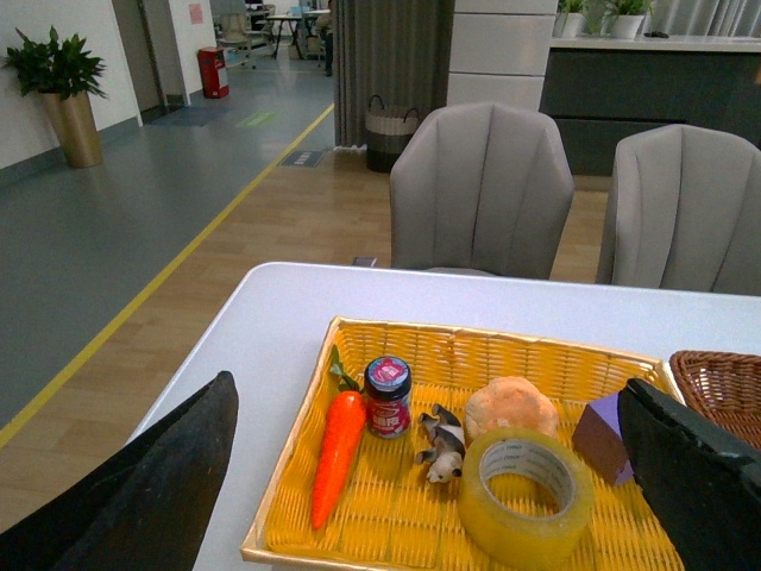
The yellow basket at (395, 520) is offset from the carrot at (347, 413), in the camera's directions, by 5cm right, 8cm down and 5cm back.
In this photo, the way the purple block at (598, 443) must go, left or right, to reach the carrot is left.
Along the image's vertical axis, the small jar is displaced from the yellow basket at (395, 520) in this direction: up.
As the camera sees it, getting the purple block at (598, 443) to the small jar at (387, 375) takes a move of 20cm left, 7cm up and 0cm forward.
